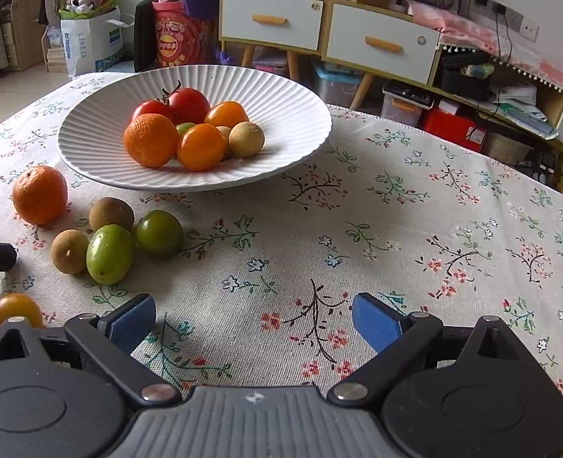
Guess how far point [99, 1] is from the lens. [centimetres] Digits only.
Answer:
102.8
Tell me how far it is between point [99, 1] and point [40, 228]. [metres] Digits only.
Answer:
1.476
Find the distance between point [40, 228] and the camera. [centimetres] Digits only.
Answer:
17.5
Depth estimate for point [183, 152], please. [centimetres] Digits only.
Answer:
19.1
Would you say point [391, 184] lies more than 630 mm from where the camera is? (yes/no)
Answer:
no
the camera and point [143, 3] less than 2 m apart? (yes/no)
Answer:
yes
